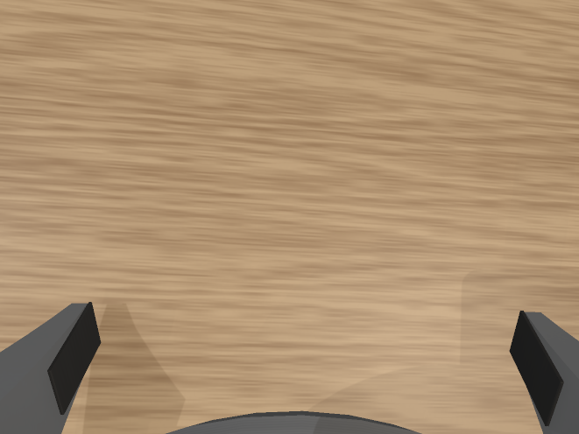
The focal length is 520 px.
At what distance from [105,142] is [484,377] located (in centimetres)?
12.2

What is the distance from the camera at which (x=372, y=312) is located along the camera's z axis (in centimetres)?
14.3

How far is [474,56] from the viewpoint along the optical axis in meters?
0.157

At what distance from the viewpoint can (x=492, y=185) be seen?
152 mm

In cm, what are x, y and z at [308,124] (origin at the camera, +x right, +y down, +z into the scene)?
(0.5, -2.6, 14.7)

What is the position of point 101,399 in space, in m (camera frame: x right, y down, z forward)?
(-0.047, 0.046, 0.131)

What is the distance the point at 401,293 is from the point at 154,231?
0.069 m

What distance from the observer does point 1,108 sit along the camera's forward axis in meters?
0.136

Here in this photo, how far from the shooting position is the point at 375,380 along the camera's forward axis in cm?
14.1

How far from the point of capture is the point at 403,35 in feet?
0.506

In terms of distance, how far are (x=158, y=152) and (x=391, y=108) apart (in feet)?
0.221

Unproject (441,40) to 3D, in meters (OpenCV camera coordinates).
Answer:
(0.046, -0.053, 0.156)

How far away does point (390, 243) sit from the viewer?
146 millimetres

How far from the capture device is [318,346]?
5.50 inches

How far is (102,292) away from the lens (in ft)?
0.439

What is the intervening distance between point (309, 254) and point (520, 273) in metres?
0.062

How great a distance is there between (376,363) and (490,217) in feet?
0.177

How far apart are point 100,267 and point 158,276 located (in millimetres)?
15
